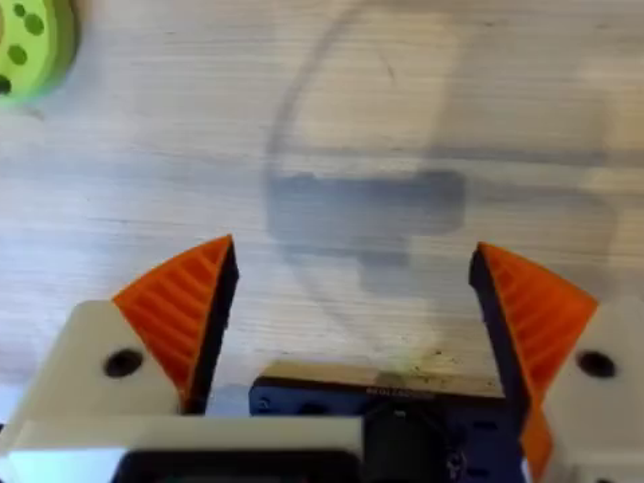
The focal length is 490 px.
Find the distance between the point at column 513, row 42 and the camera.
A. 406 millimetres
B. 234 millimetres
B
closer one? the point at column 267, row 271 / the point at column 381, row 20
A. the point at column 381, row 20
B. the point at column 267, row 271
A
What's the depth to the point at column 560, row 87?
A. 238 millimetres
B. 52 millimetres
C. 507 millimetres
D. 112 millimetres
A
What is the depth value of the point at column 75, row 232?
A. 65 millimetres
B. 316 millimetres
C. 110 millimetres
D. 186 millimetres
B
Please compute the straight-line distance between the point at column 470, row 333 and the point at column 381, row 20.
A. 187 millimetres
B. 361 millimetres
A
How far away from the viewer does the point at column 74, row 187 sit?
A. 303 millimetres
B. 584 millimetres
A
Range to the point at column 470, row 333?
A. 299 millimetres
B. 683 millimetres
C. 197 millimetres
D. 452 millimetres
A
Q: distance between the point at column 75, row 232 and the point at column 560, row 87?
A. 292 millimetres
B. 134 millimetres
A
